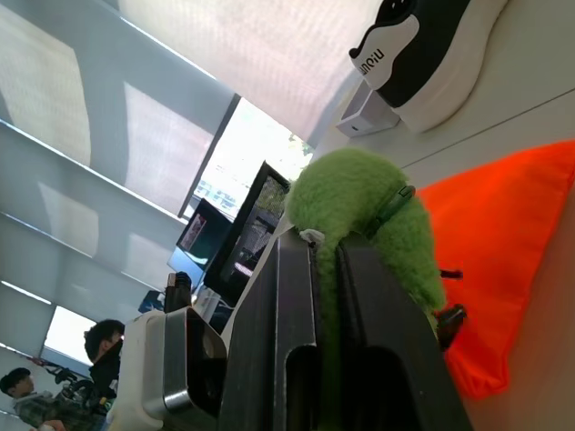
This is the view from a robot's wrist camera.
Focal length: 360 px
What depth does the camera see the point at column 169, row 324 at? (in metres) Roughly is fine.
approx. 0.15 m
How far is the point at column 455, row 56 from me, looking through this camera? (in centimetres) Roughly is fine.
approx. 34 cm
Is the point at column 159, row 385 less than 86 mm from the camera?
no
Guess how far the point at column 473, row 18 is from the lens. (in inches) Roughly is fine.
approx. 14 in
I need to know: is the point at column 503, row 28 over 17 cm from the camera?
yes
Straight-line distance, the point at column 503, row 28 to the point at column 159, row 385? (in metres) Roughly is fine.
approx. 0.41 m
